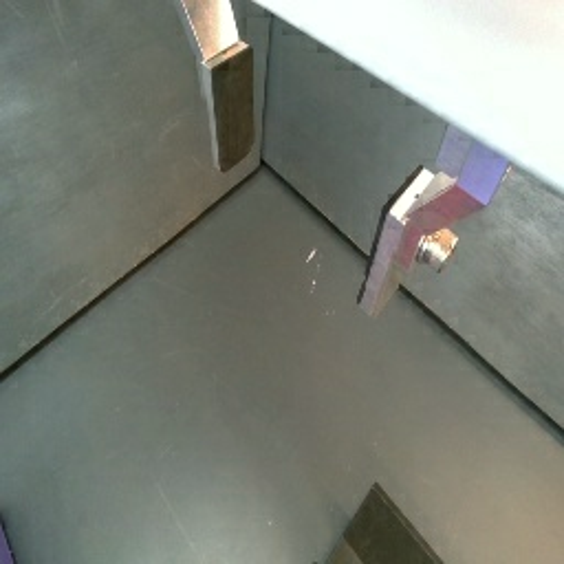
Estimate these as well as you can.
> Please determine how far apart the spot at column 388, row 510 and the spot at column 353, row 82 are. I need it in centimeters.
Just about 26.6 cm.
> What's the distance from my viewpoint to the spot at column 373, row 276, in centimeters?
It's about 12.8 cm away.
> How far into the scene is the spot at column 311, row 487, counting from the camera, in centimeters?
I'd estimate 26.7 cm.
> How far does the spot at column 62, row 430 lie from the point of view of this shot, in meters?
Approximately 0.285 m.
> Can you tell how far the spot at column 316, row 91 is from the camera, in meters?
Roughly 0.346 m.
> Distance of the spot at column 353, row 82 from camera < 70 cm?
Yes
